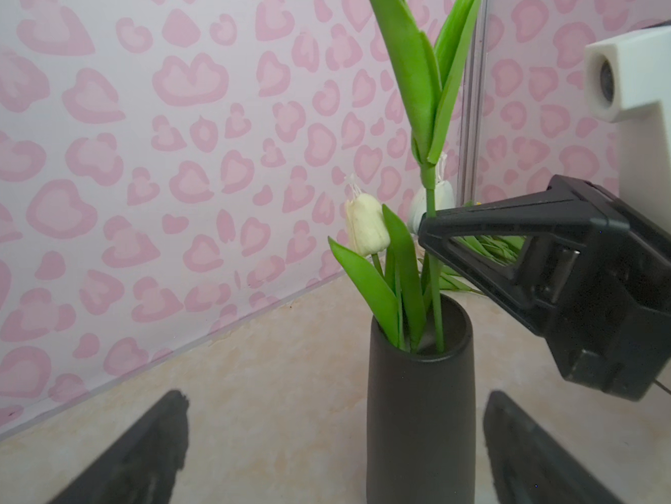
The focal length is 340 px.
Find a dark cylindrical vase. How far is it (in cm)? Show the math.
Pixel: (420, 480)
Edges: (367, 407), (475, 408)
Apparent size = √((475 - 367)² + (408 - 407)²) = 108 px
Real size ≈ 7.8 cm
Depth = focal length · real size / apparent size = 340 · 7.8 / 108 = 24.6 cm
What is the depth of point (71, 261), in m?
0.455
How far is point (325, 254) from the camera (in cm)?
69.0
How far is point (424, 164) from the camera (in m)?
0.181
